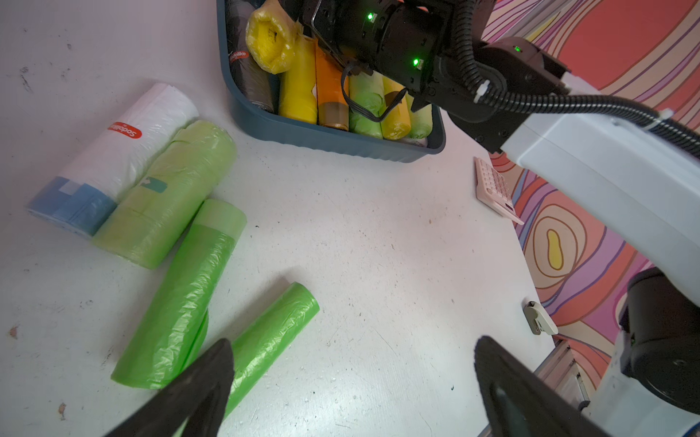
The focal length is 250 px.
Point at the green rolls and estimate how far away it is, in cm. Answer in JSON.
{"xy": [272, 337], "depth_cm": 22.9}
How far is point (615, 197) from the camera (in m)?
0.183
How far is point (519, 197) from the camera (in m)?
0.668
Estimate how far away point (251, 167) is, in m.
0.303
